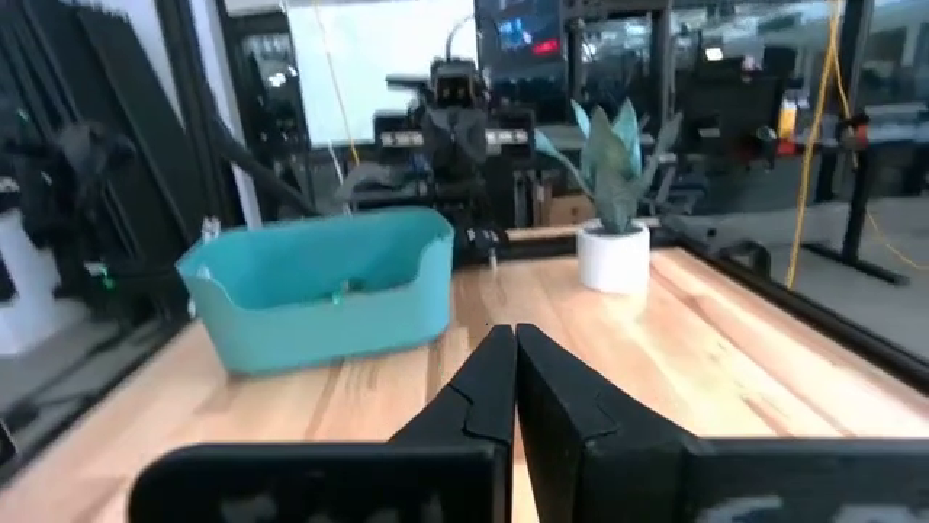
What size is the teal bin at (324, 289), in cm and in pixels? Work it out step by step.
True size ≈ 25.4 cm
Edges: (196, 309), (450, 274)
Apparent size = √((450 − 196)² + (309 − 274)²) = 256 px
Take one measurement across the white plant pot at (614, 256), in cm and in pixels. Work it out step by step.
True size ≈ 9.2 cm
Edges: (578, 257), (649, 257)
Apparent size = 649 − 578 = 71 px
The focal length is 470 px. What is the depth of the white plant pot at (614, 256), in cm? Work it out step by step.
Depth = focal length × true size ÷ apparent size = 470 × 9.2 ÷ 71 = 60.9 cm
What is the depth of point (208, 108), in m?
0.665
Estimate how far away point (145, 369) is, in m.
0.505
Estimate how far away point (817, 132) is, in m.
2.288
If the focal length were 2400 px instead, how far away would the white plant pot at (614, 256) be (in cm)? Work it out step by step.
Depth = focal length × true size ÷ apparent size = 2400 × 9.2 ÷ 71 = 311.0 cm
